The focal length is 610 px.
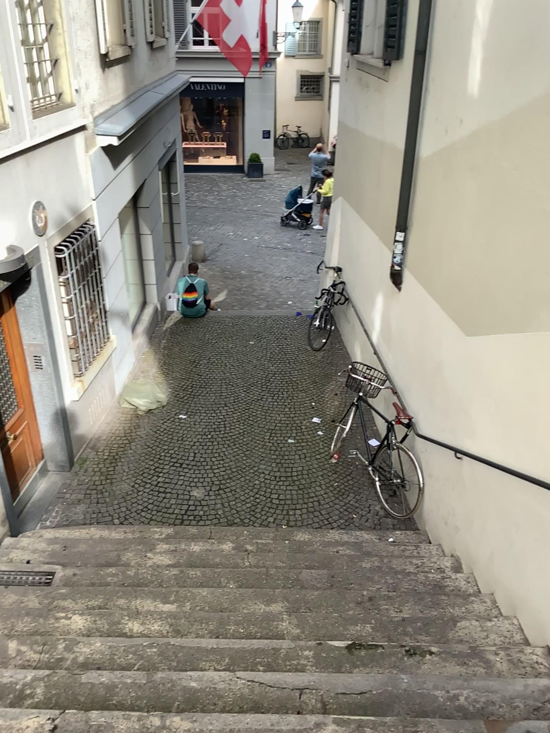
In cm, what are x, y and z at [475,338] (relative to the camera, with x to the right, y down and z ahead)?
(139, -14, 420)

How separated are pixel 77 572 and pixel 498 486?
2.80 meters

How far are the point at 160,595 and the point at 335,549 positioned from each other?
4.80 ft

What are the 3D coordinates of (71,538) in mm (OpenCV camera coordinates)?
(-1557, 1385, 4688)

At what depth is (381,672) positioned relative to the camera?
9.32 feet

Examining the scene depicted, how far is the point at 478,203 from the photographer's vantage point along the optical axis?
404 cm

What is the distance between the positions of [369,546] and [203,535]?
4.29 ft

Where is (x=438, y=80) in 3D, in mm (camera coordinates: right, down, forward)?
(1254, -2123, 4641)

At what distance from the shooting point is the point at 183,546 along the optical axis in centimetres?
457

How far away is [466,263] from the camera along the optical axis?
13.9 feet

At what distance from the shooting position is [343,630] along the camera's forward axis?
333 centimetres

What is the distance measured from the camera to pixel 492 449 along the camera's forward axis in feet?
13.1

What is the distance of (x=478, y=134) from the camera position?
397 centimetres

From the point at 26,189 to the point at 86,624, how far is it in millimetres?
3206

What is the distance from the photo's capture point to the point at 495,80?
3.72 metres

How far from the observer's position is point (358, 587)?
155 inches

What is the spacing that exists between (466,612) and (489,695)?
960mm

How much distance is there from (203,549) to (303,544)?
0.78 meters
